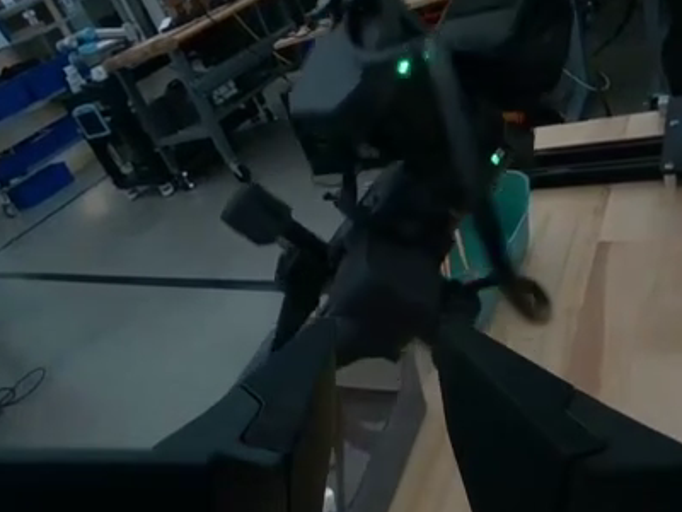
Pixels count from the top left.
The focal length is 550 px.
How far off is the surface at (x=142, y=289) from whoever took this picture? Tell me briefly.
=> Approximately 2.95 metres.
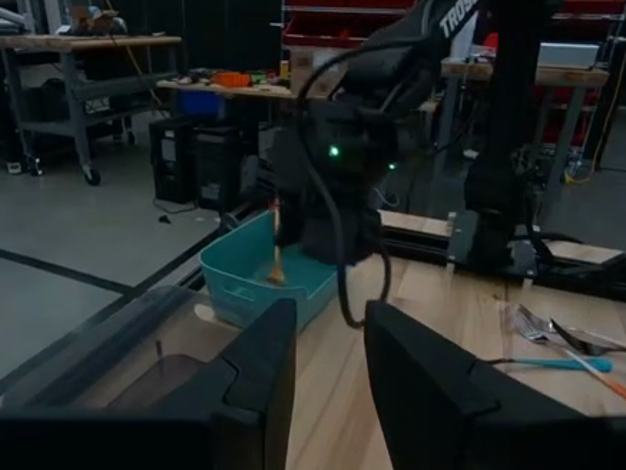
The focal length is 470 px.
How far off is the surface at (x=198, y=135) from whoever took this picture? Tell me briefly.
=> Approximately 2.97 metres.
